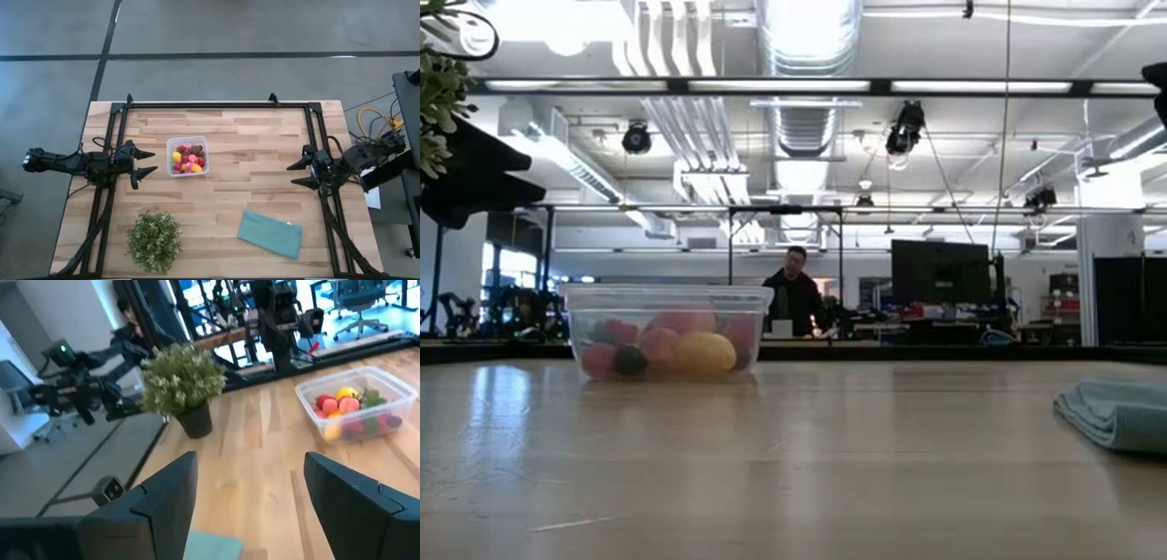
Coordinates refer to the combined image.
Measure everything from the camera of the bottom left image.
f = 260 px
tcp to the tupperware at pixel [357, 403] along the approach axis, how far
Answer in inches. Return JSON.
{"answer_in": 13.0}
Is the tupperware at pixel [357, 403] sitting left or right of the fingertips? Return JSON.
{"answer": "right"}
